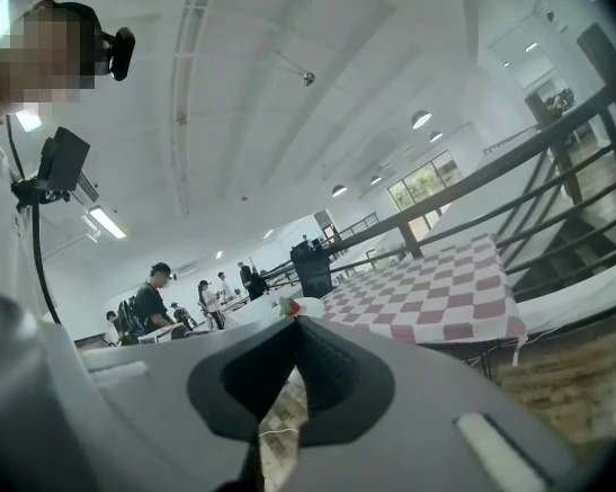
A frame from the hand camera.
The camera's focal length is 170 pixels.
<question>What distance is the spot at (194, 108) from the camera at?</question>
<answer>1.906 m</answer>
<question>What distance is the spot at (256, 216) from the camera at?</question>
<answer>5.123 m</answer>
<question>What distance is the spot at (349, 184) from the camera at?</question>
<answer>6.395 m</answer>
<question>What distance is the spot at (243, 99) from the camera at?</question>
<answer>2.268 m</answer>
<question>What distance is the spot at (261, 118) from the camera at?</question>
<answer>2.869 m</answer>
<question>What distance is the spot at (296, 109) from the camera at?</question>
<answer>3.062 m</answer>
